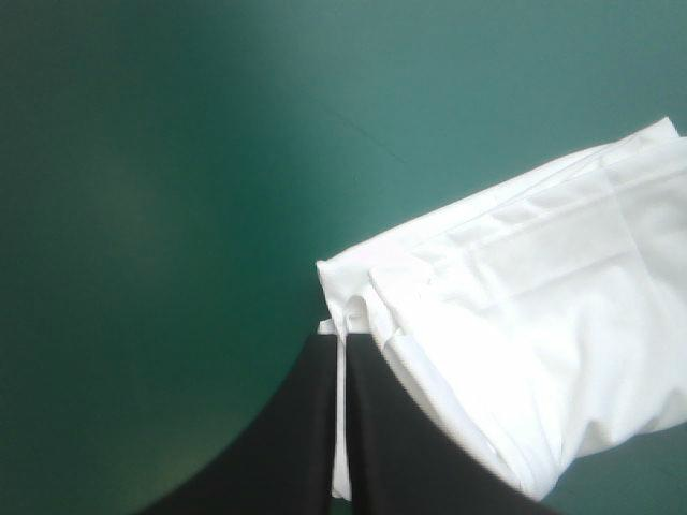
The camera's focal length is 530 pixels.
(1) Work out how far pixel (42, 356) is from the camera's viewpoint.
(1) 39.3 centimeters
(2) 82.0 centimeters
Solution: (1) 39.3 centimeters
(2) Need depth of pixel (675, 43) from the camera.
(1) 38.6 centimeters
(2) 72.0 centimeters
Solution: (1) 38.6 centimeters
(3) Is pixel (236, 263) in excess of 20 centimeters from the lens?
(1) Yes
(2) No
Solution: (1) Yes
